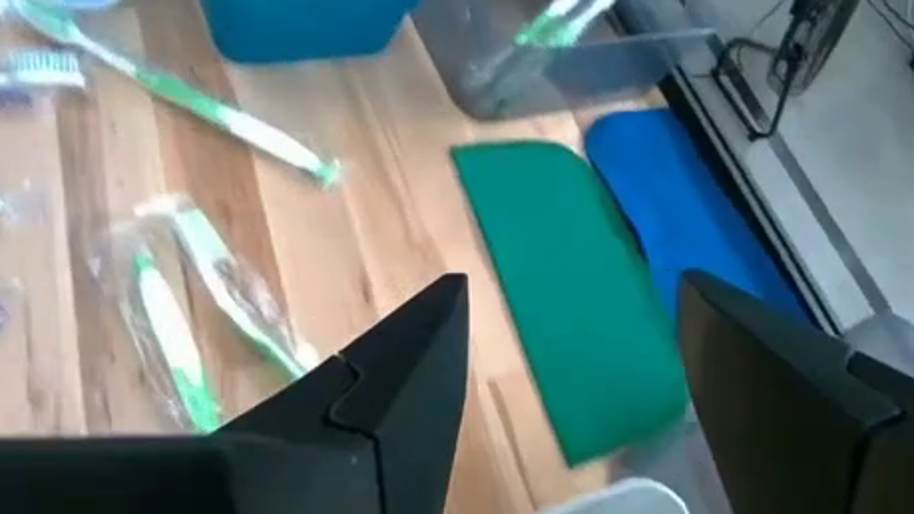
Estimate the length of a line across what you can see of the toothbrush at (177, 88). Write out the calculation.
Actual size ~ 19.8 cm
Edges: (12, 0), (336, 174)
Size in the image = sqrt((336 - 12)**2 + (174 - 0)**2) = 368 px
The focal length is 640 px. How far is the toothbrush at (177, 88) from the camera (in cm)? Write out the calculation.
Depth = focal length * actual size / size in the image = 640 * 19.8 / 368 = 34.4 cm
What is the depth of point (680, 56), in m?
0.474
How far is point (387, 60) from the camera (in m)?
0.434
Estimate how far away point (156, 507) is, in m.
0.035
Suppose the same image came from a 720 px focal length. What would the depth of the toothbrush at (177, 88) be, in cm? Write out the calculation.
Depth = focal length * actual size / size in the image = 720 * 19.8 / 368 = 38.7 cm
